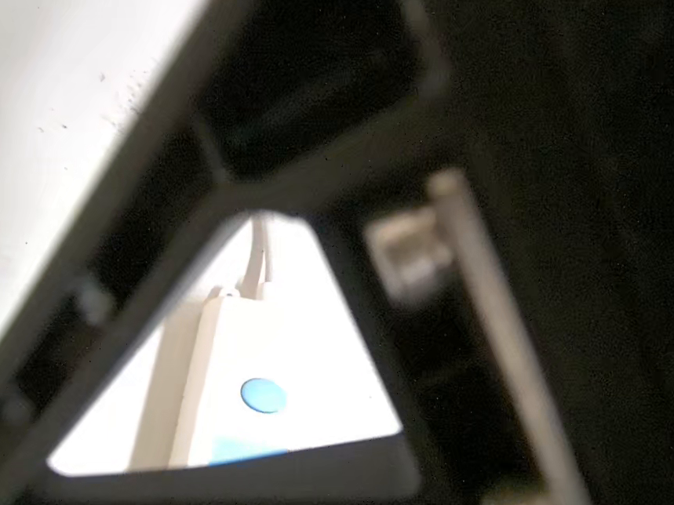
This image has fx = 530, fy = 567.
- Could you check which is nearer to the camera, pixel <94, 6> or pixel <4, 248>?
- pixel <4, 248>
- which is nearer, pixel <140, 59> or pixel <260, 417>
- pixel <260, 417>
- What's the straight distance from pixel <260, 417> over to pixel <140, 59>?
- 166 mm
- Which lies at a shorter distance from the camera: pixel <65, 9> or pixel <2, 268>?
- pixel <2, 268>
